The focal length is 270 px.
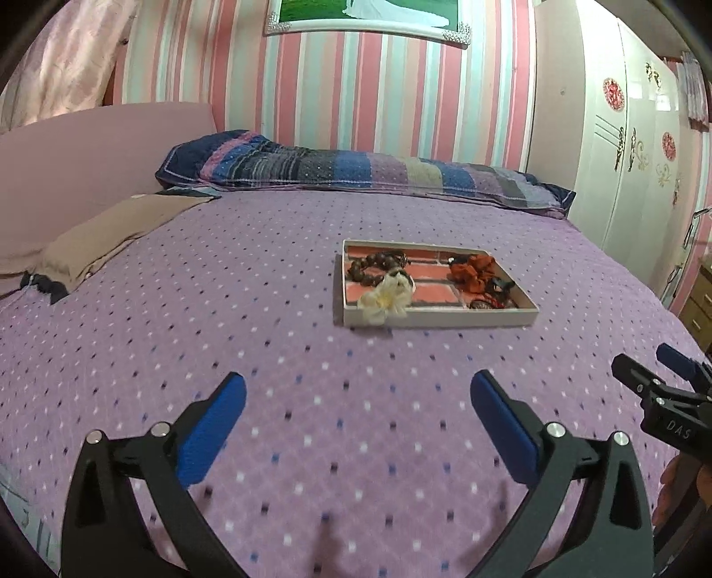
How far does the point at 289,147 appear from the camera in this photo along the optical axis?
1492 mm

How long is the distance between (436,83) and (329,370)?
73.47 inches

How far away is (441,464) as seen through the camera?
0.701 ft

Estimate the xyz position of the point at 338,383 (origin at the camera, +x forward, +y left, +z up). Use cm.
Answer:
(29.9, 2.0, -10.4)

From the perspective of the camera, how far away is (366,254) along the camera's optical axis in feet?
1.905

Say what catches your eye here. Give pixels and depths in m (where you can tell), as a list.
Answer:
- tan folded cloth (111,236)
- orange scrunchie (472,269): 0.479 m
- shallow white tray (441,318): 0.383 m
- striped pillow (356,171): 1.129 m
- white wardrobe (632,147)
- dark bead bracelet (376,267)

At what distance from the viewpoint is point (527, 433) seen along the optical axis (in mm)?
62

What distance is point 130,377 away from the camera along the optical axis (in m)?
0.249

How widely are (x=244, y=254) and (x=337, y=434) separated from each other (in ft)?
1.511

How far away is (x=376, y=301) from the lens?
1.205 feet

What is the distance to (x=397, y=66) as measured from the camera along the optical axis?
1307 mm

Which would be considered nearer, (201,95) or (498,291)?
(498,291)

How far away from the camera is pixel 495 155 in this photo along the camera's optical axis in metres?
1.573

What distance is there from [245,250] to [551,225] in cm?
128.2

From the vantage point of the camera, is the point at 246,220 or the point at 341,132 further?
the point at 341,132

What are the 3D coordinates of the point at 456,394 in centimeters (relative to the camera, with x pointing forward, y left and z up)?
(28.7, -11.7, -11.9)

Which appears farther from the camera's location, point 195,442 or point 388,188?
point 388,188

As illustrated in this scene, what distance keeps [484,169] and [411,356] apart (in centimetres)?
144.0
